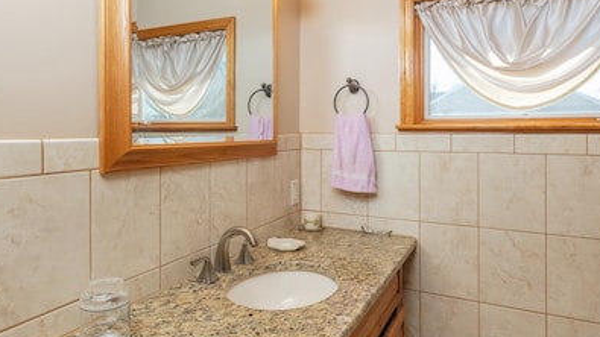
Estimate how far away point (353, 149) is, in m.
1.777
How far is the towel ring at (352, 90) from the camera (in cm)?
183.1
